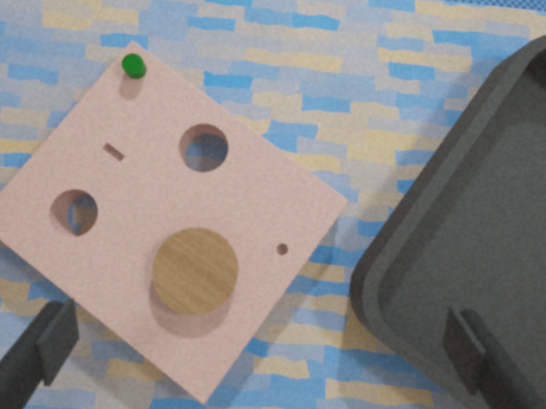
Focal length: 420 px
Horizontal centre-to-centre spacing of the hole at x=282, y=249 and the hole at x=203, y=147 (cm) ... 7 cm
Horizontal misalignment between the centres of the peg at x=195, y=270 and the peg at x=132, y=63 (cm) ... 12 cm
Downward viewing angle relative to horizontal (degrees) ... 85 deg
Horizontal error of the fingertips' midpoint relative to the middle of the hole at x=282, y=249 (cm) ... 2 cm
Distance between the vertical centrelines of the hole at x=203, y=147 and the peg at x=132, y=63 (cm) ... 6 cm
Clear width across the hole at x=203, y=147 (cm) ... 3 cm
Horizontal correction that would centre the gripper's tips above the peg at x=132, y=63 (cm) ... 13 cm
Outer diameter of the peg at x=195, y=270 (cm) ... 4 cm
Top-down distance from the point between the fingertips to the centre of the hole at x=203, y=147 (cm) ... 8 cm
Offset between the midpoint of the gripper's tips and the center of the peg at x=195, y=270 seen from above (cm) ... 3 cm
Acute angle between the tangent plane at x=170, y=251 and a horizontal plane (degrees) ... 0 deg
